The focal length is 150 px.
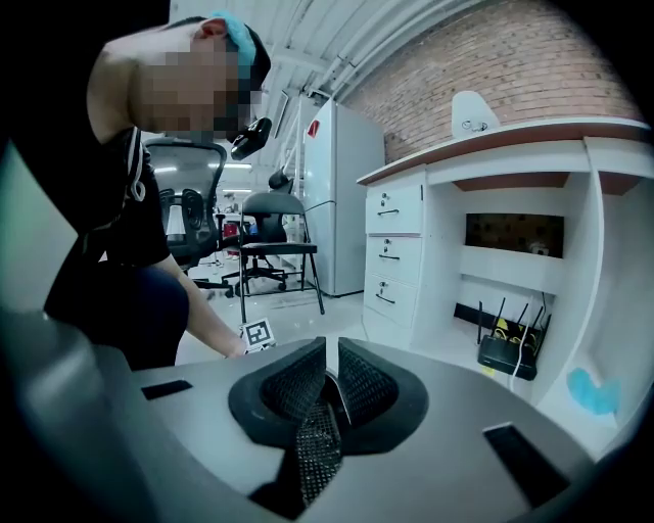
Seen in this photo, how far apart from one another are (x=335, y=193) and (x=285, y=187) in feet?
2.18

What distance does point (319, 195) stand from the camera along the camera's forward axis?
43.48 inches

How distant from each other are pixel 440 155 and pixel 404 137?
1.01 meters

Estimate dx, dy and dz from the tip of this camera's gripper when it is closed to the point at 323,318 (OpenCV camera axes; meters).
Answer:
(-0.028, 0.264, 0.758)

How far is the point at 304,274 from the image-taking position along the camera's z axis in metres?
1.32

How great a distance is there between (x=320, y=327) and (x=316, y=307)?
22.0 centimetres

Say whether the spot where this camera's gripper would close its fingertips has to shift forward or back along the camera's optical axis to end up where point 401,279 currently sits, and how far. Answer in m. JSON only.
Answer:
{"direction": "forward", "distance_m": 0.501}

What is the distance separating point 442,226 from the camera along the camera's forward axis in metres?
0.55

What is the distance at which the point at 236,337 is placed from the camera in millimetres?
324

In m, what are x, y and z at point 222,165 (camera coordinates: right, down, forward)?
(-0.648, -0.591, 0.729)

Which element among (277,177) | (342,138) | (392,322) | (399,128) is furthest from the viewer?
(277,177)

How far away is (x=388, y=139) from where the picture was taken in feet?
3.81

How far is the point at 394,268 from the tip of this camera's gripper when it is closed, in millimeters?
601

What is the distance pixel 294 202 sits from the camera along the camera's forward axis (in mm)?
1129

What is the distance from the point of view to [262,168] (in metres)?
3.73

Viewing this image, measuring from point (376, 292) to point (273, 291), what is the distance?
0.84 metres

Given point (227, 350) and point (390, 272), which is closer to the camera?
point (227, 350)

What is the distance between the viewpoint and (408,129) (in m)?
0.97

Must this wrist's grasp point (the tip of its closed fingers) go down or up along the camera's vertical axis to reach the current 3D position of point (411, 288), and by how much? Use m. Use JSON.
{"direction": "down", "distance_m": 0.046}

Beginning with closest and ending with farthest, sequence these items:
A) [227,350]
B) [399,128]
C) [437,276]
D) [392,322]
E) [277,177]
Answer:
[227,350] < [437,276] < [392,322] < [399,128] < [277,177]

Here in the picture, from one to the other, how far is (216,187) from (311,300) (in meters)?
0.99

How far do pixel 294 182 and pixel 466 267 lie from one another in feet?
5.07

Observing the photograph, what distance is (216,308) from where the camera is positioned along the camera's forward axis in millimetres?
893

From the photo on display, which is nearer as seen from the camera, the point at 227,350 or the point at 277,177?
the point at 227,350

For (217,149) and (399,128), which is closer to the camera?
(217,149)

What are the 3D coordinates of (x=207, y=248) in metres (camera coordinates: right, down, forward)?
(-0.764, -0.094, 0.821)

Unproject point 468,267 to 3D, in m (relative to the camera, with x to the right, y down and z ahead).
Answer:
(0.745, 0.019, 0.661)
